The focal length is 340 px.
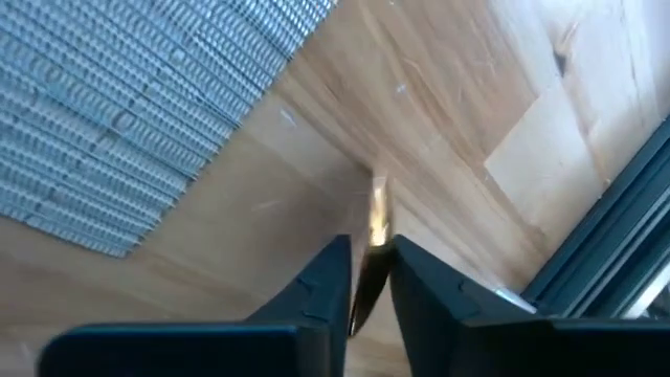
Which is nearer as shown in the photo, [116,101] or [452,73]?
[116,101]

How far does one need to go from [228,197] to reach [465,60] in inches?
3.23

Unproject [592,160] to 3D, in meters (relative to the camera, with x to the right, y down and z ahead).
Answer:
(0.118, -0.014, 0.157)

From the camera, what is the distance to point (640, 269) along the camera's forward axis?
196 mm

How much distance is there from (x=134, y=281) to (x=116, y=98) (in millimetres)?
45

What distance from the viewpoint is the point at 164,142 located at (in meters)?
0.077

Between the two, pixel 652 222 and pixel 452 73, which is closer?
pixel 452 73

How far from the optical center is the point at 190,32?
7.2 cm

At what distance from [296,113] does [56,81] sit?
1.96 inches

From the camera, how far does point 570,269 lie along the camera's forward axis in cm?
18.1

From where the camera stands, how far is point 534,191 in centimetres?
14.6

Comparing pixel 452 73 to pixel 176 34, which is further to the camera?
pixel 452 73

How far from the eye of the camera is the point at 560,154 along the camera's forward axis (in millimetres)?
144

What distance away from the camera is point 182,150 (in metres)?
0.080

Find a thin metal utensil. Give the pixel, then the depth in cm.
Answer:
(374,214), 10.8 cm

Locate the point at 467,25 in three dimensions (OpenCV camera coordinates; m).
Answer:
(0.039, -0.049, 0.101)

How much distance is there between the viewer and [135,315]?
0.292 ft

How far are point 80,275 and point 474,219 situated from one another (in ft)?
0.421
